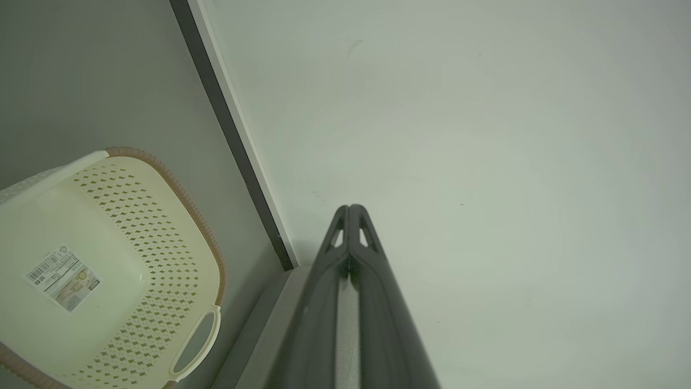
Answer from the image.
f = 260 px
- which nearer the spot at pixel (290, 148) or the spot at pixel (139, 42): The spot at pixel (139, 42)
- which nearer the spot at pixel (522, 329) or the spot at pixel (604, 143): The spot at pixel (604, 143)
- which nearer the spot at pixel (479, 174) or the spot at pixel (63, 88): The spot at pixel (63, 88)
